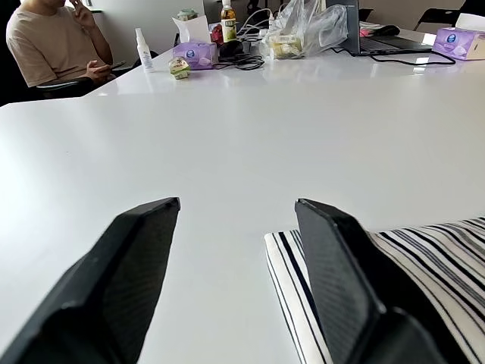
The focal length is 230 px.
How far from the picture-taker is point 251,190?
230mm

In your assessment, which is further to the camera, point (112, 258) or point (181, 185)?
point (181, 185)

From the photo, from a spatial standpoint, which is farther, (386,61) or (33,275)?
(386,61)

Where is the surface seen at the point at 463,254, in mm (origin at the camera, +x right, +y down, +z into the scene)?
(150, 41, 156)

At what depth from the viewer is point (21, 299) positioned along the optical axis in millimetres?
160

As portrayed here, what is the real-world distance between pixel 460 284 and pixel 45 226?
1.080ft

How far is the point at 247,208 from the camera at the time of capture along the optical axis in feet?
0.691

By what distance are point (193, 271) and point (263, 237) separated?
59 millimetres

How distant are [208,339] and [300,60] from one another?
74.4 centimetres

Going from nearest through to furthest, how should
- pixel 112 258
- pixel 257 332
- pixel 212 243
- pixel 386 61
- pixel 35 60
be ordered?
pixel 112 258, pixel 257 332, pixel 212 243, pixel 386 61, pixel 35 60

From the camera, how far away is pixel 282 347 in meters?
0.125

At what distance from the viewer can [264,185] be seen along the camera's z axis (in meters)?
0.235

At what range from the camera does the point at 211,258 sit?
17.2 cm

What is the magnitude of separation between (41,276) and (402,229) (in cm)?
27.8

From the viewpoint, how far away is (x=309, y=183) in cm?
23.2

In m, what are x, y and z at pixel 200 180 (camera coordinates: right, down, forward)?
(-0.047, -0.015, 0.250)

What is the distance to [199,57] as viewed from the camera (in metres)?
0.665
